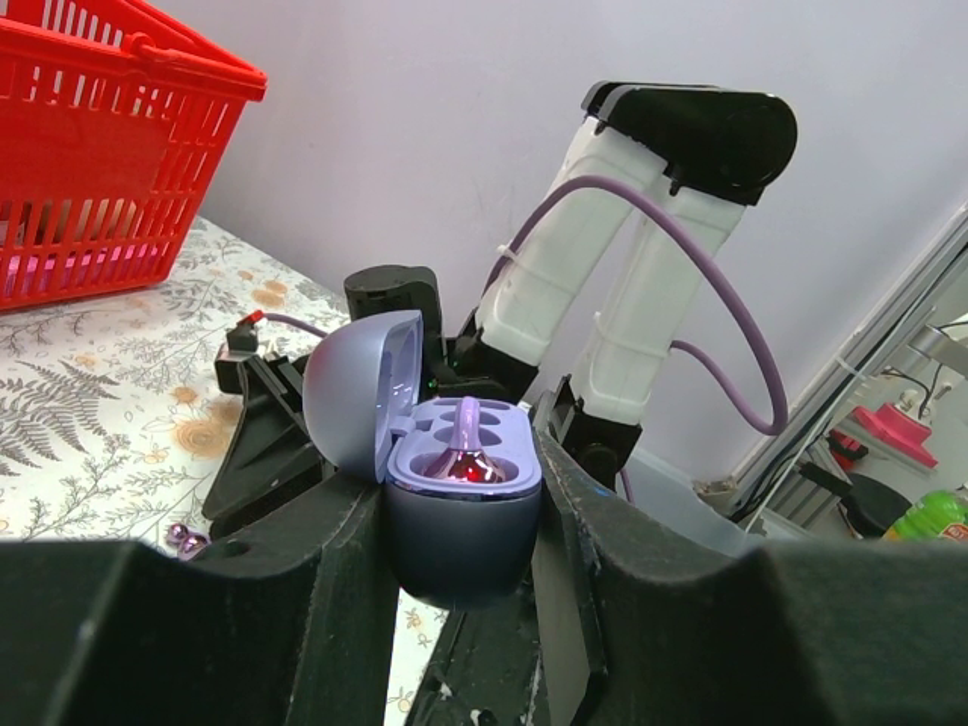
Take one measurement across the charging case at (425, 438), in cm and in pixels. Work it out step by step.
Physical size ≈ 5.3 cm
Opposite edges: (354, 322), (516, 585)
Size in the image = √((516 - 354)² + (585 - 322)²) = 309 px
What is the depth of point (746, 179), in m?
0.391
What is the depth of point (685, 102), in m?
0.368
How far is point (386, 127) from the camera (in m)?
0.765
